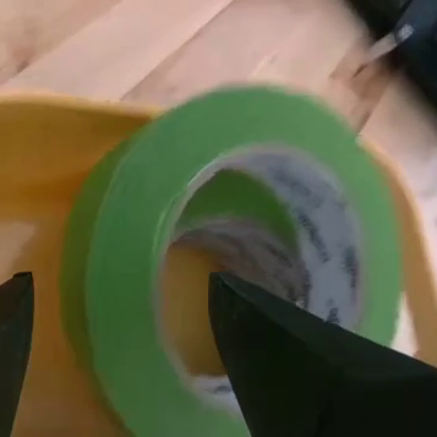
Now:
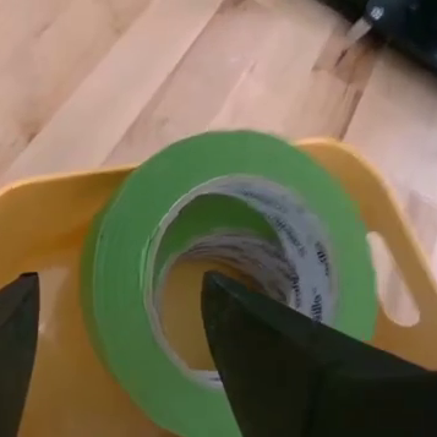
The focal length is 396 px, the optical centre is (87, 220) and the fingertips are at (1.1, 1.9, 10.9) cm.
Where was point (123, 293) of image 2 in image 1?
[123, 264]
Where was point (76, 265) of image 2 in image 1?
[61, 223]
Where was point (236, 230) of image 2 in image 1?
[248, 220]
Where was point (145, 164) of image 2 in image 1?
[171, 110]
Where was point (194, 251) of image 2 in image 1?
[187, 237]
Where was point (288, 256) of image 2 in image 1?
[303, 260]
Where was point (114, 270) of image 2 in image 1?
[117, 232]
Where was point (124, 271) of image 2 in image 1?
[129, 236]
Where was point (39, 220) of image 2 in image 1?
[20, 158]
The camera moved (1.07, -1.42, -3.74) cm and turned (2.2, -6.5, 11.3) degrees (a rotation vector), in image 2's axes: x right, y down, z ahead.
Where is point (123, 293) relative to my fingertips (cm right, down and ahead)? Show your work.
Same point in image 1: (123, 264)
Lens distortion: small
Corrected for the turn = (123, 264) rotated by (-2.2, 6.5, -11.3) degrees = (179, 268)
Disparity in x = 179 - 123 = 56 px
Pixels from centre = 179 - 87 = 92 px
Depth = (focal length * move right - pixels from centre * move ahead) / disparity = (396 * 1.07 - 92 * (-3.74)) / 56 = (423.72 - (-344.08)) / 56 = 767.8 / 56 = 13.7 cm
Right of the camera = (x - centre x) * depth / focal length = (123 - 87) * 13.7 / 396 = 1.2 cm
Down from the camera = (y - centre y) * depth / focal length = (293 - 220) * 13.7 / 396 = 2.5 cm
From the fingertips = (right, down, depth) - fingertips = (1.2, 2.5, 13.7) - (1.1, 1.9, 10.9) = (0.1, 0.6, 2.8) cm
Between the fingers? no
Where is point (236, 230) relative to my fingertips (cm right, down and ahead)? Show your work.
Same point in image 1: (248, 220)
Lens distortion: small
Corrected for the turn = (248, 220) rotated by (-2.2, 6.5, -11.3) degrees = (301, 198)
Disparity in x = 301 - 236 = 65 px
Pixels from centre = 301 - 87 = 214 px
Depth = (focal length * move right - pixels from centre * move ahead) / disparity = (396 * 1.07 - 214 * (-3.74)) / 65 = (423.72 - (-800.36)) / 65 = 1224.08 / 65 = 18.8 cm
Right of the camera = (x - centre x) * depth / focal length = (236 - 87) * 18.8 / 396 = 7.1 cm
Down from the camera = (y - centre y) * depth / focal length = (230 - 220) * 18.8 / 396 = 0.5 cm
From the fingertips = (right, down, depth) - fingertips = (7.1, 0.5, 18.8) - (1.1, 1.9, 10.9) = (6.0, -1.4, 7.9) cm
Between the fingers? no
